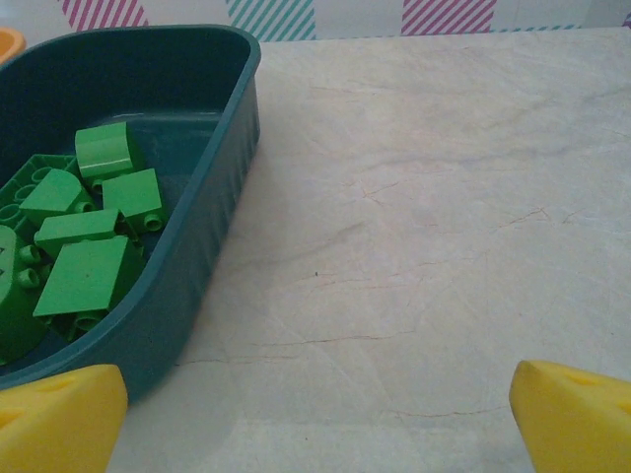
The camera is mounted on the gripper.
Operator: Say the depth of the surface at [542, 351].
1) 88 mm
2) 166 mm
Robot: 2
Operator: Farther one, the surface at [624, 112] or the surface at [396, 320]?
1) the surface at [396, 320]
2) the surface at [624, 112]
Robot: 2
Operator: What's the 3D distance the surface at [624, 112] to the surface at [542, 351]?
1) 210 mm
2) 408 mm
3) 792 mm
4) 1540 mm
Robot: 1
